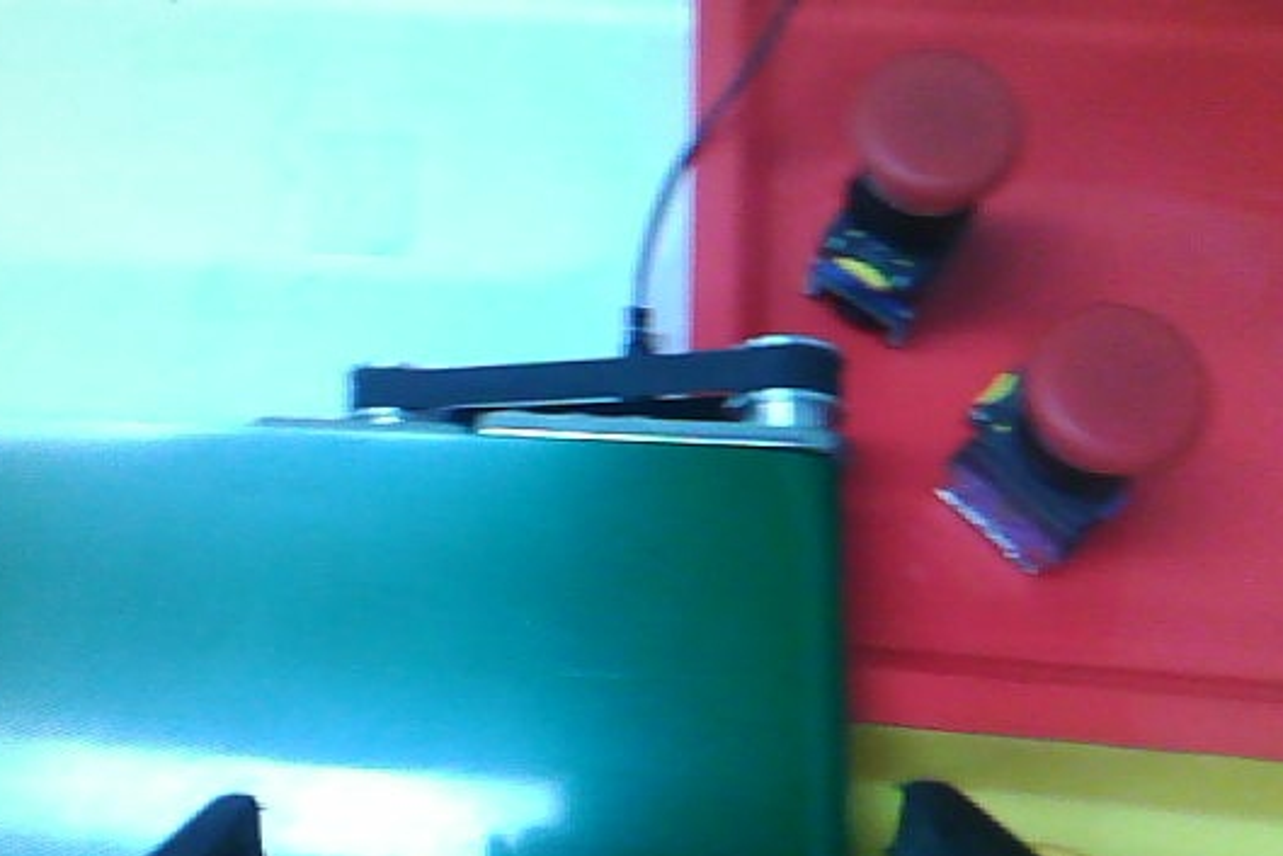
Input: How wide should I open the fingers to get around the red button located at 937,120?
[1] 36 millimeters
[2] 117 millimeters
[3] 65 millimeters
Output: [1] 36 millimeters
Input: How far would I have to move to get from the red button located at 937,120 to the red plastic tray located at 1184,187 in a straight line?
[1] 203 millimeters
[2] 124 millimeters
[3] 76 millimeters
Output: [2] 124 millimeters
Input: How far does the red button located at 937,120 lie from the point of view of this shot?
[1] 127 millimeters
[2] 586 millimeters
[3] 1260 millimeters
[4] 273 millimeters
Output: [4] 273 millimeters
